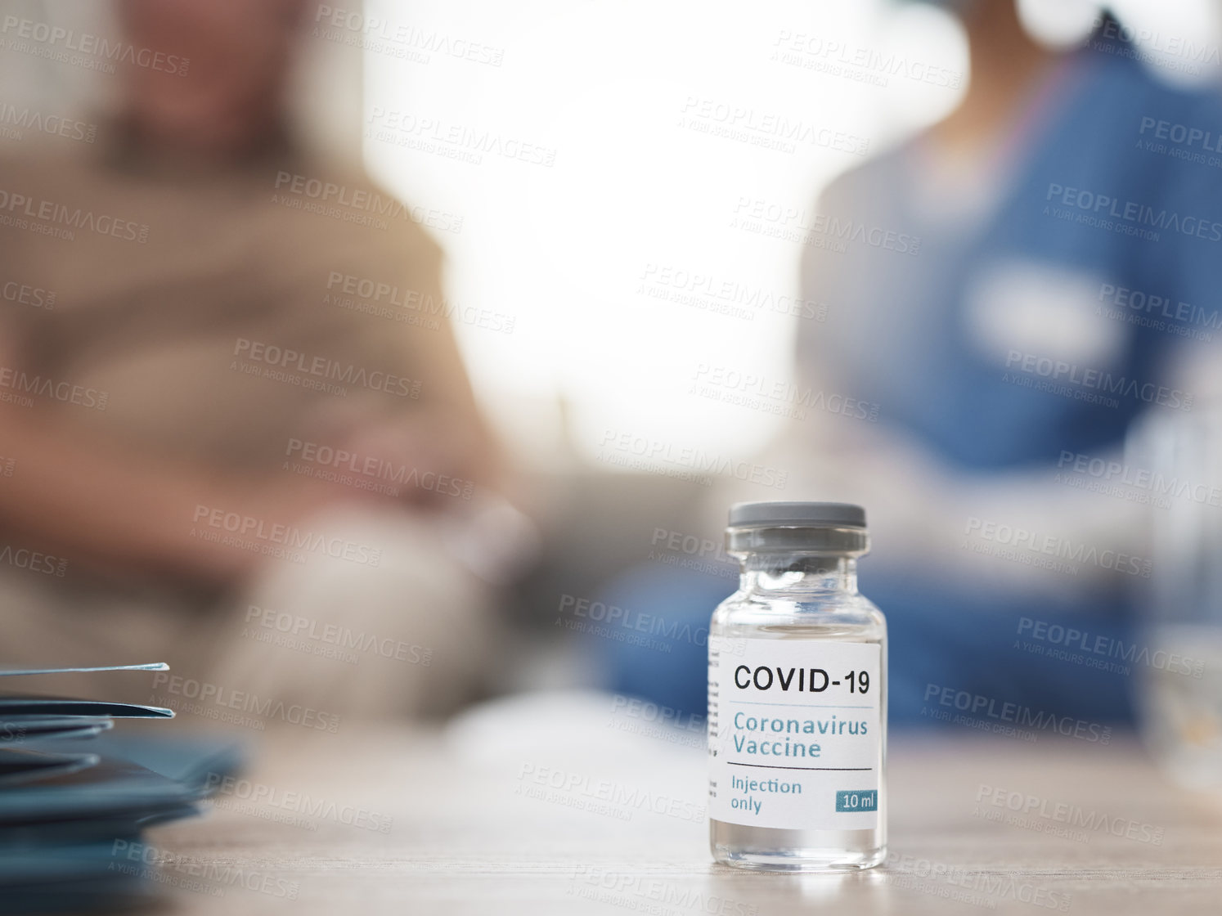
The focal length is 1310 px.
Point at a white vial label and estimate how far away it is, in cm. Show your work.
Location: (796, 734)
Edge pixels: (778, 640), (813, 829)
Size in the image = √((813 - 778)² + (829 - 640)²) = 192 px
Physical size ≈ 2.6 cm
Depth = focal length × physical size / size in the image = 1310 × 2.6 / 192 = 17.7 cm
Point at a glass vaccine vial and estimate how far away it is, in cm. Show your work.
Location: (796, 696)
Edge pixels: (796, 501), (799, 868)
Size in the image = √((799 - 796)² + (868 - 501)²) = 367 px
Physical size ≈ 5.0 cm
Depth = focal length × physical size / size in the image = 1310 × 5.0 / 367 = 17.8 cm
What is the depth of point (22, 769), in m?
0.160
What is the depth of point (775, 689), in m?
0.179
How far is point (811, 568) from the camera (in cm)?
18.5
